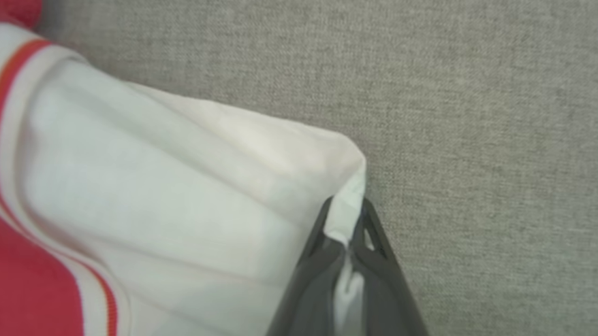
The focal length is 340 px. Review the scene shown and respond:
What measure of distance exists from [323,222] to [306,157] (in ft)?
0.086

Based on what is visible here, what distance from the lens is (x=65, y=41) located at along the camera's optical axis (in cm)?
12.1

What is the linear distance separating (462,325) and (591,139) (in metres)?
0.078

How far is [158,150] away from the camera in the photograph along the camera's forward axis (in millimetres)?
106

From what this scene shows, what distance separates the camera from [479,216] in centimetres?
10.4

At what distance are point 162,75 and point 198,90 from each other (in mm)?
13

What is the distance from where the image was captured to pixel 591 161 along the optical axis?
10.3cm

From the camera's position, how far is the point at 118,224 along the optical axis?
0.106 meters

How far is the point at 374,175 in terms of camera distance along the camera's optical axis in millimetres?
108

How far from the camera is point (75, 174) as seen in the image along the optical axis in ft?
0.344

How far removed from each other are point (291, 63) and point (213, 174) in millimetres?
44

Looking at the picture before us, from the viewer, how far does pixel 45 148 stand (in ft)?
0.349

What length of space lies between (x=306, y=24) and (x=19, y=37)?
0.285 feet

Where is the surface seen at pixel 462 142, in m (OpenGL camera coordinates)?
(0.054, 0.009, -0.106)

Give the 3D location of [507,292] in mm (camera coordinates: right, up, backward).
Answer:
(69, -41, -103)

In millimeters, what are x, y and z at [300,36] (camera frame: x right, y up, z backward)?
(1, 44, -113)

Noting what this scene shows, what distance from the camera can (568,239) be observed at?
4.01 inches
